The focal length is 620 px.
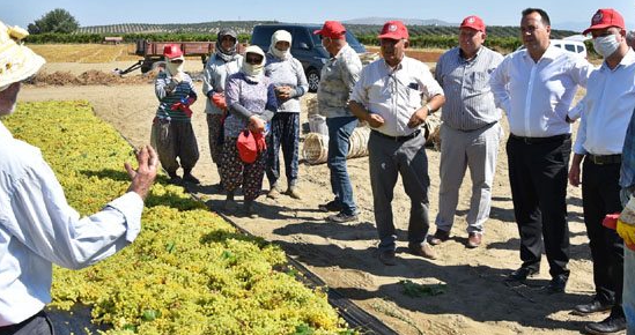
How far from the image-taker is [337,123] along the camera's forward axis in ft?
22.6

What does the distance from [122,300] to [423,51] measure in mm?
41218

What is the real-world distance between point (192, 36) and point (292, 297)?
5317 cm

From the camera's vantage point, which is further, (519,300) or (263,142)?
(263,142)

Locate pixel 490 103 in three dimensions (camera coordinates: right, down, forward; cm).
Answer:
(165, -61, 593)

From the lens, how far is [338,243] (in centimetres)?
645

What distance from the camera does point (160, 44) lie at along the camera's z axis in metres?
26.0

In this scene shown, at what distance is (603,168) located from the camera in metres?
4.40

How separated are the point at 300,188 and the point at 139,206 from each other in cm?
619

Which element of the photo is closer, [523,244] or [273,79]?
[523,244]

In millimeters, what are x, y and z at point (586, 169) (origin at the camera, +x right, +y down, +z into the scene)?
(1972, 12, 4562)

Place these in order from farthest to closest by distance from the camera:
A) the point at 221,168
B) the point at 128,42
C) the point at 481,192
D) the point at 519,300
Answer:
the point at 128,42, the point at 221,168, the point at 481,192, the point at 519,300

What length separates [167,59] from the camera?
7.80 metres

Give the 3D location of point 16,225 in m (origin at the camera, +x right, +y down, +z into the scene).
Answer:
(-0.98, 0.19, 2.05)

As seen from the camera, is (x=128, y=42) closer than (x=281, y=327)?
No

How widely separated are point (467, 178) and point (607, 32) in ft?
15.8

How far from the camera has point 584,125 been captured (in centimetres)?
460

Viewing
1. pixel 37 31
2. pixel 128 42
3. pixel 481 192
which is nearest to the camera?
pixel 481 192

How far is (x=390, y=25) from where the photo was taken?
550 cm

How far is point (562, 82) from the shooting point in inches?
200

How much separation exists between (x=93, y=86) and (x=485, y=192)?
58.6 feet

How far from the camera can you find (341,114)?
6.86 m

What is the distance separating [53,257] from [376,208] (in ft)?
13.0
